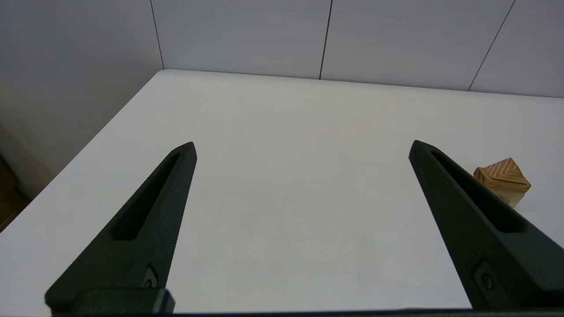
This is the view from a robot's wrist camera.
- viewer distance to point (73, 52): 0.69 meters
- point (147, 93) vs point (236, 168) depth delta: 0.16 meters
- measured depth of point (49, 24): 0.65 meters
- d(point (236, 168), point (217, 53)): 0.39 meters
